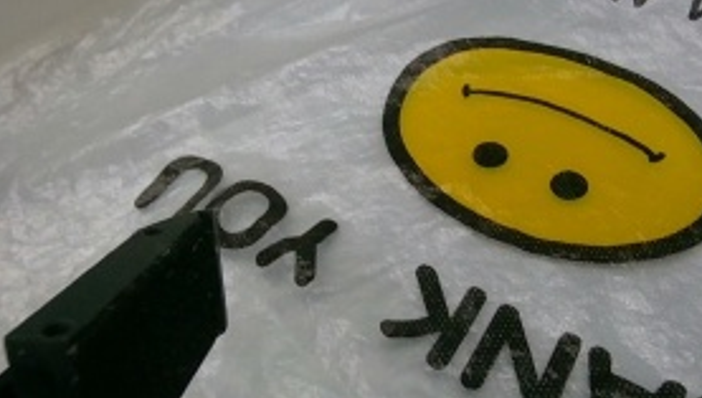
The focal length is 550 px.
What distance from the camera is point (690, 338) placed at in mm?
139

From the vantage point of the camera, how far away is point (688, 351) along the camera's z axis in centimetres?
13.7

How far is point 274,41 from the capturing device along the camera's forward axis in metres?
0.247

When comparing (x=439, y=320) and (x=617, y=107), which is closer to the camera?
(x=439, y=320)

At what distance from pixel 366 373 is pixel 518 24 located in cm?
16.7

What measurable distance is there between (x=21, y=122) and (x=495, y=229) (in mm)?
192

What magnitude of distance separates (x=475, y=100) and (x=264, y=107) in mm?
82

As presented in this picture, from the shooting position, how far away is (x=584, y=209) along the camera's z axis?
169 mm

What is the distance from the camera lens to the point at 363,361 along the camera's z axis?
149mm

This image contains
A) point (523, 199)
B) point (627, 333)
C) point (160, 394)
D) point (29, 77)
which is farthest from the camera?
point (29, 77)

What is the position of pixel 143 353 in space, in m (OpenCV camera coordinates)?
(-0.027, 0.020, 0.075)

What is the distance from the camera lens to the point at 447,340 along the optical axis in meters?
0.149

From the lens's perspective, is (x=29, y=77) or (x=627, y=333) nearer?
(x=627, y=333)

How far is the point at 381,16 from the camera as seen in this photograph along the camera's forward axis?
251mm

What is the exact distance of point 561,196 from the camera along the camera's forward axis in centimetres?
17.4

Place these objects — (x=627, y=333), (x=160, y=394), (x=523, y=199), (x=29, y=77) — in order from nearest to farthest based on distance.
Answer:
1. (x=160, y=394)
2. (x=627, y=333)
3. (x=523, y=199)
4. (x=29, y=77)

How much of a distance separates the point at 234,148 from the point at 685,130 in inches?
6.42

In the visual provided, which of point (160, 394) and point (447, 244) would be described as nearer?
point (160, 394)

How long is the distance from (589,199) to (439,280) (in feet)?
0.188

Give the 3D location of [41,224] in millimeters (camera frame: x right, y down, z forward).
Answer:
(-103, 9, 197)

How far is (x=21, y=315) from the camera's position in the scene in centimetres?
17.5

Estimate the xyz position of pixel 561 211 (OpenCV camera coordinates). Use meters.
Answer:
(0.068, 0.004, 0.170)

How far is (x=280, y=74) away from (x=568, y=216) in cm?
13.0
